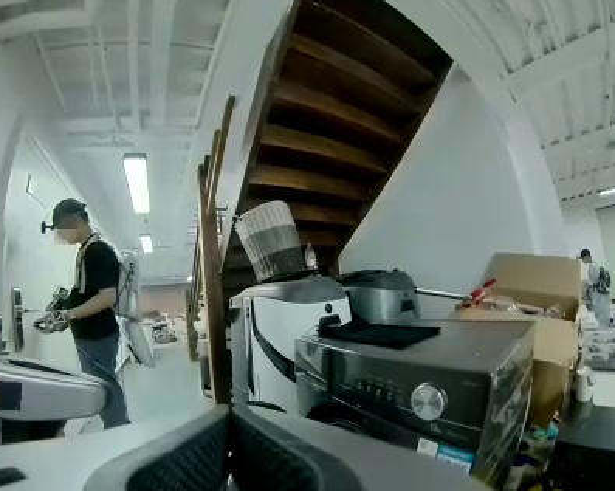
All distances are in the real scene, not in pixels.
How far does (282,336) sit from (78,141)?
6.711 ft

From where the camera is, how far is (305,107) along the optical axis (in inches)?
54.99

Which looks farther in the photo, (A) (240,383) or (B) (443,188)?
(B) (443,188)

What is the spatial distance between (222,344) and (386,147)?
2.161m

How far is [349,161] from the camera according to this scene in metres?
1.801

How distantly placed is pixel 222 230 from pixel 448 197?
177.0cm

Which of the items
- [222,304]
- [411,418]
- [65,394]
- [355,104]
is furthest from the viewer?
[222,304]

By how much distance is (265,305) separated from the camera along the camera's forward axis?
111.3cm

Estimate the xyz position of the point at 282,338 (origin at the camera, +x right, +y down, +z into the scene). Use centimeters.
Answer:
(-10.2, 42.9, 103.4)

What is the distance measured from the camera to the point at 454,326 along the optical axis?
75.0 cm

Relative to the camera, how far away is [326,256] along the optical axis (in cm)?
251.9

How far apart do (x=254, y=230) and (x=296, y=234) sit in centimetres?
25.0

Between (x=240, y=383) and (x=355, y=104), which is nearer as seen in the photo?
(x=240, y=383)

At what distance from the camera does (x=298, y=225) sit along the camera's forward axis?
211.4cm

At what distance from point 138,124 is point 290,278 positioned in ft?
4.889

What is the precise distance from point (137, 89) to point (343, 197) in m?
1.686

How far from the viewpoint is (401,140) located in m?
1.916

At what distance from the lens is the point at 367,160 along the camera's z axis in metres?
1.930

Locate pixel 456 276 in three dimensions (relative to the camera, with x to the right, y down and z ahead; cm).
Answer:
(106.8, 18.1, 163.7)

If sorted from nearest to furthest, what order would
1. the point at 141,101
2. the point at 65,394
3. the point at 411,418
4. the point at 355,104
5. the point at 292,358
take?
1. the point at 65,394
2. the point at 411,418
3. the point at 292,358
4. the point at 141,101
5. the point at 355,104

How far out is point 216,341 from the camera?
1799 millimetres

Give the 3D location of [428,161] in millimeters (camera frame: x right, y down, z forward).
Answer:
(928, -642, 1797)

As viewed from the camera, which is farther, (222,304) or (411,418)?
(222,304)
